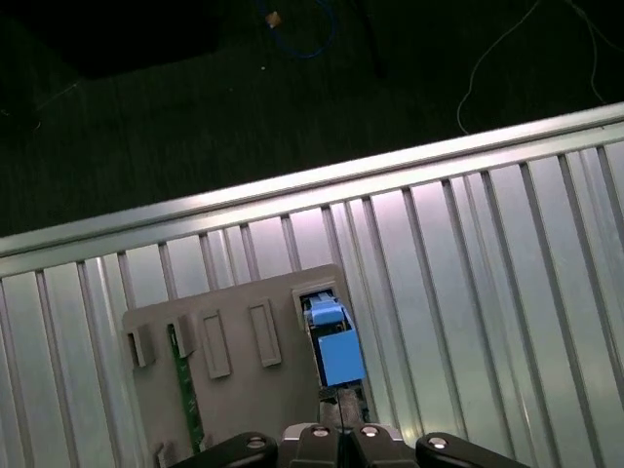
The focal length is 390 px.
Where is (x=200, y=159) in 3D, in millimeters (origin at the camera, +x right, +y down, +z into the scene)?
(-340, -241, 1167)

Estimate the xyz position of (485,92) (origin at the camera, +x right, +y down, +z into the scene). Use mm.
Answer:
(542, -461, 1202)

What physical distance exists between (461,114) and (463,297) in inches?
39.07

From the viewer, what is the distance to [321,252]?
1.200ft

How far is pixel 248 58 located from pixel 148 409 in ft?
3.62

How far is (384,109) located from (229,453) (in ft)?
3.95

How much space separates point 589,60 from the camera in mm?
1225

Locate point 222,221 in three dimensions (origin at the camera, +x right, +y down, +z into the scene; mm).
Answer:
(-85, -16, 365)

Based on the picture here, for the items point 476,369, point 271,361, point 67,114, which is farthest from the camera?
point 67,114

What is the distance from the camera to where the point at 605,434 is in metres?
0.36

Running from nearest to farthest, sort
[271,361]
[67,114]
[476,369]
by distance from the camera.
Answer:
[271,361] < [476,369] < [67,114]

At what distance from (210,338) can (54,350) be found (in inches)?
5.89

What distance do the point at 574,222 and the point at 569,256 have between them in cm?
3.4

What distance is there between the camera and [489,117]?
1198mm

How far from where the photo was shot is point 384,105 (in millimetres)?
1186

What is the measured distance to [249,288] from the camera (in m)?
0.35

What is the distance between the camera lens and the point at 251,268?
36.5 centimetres

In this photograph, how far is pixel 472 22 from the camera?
121.7 cm

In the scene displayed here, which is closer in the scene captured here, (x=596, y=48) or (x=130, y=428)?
(x=130, y=428)

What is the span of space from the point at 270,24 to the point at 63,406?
1.18 m

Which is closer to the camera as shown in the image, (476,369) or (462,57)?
(476,369)

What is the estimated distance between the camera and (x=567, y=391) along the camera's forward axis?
363 millimetres

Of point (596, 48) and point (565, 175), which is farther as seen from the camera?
point (596, 48)
